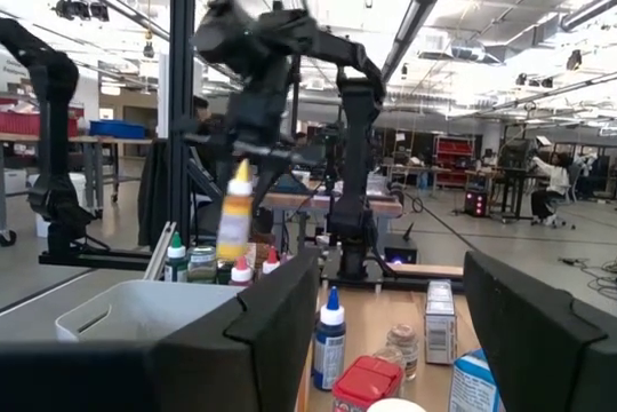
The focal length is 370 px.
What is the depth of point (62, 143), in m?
0.742
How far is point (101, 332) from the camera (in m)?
0.407
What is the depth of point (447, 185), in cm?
559.7
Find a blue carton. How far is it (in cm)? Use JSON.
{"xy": [119, 129], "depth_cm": 412.0}
